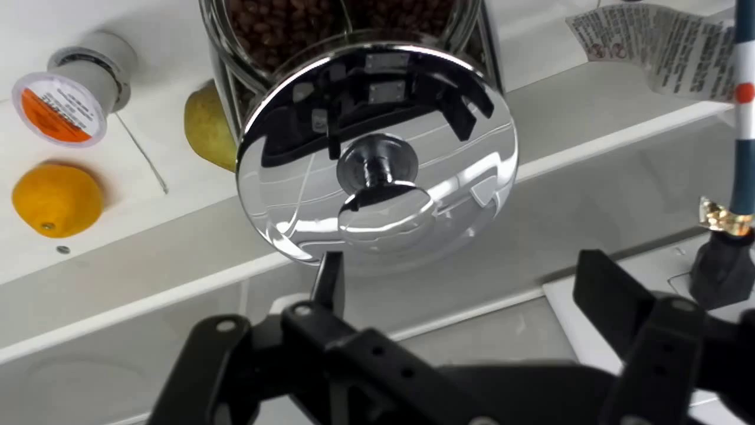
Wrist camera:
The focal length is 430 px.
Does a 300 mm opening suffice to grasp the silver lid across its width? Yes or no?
yes
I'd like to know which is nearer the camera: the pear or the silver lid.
the silver lid
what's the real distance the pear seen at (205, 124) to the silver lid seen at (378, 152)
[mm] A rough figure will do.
about 200 mm
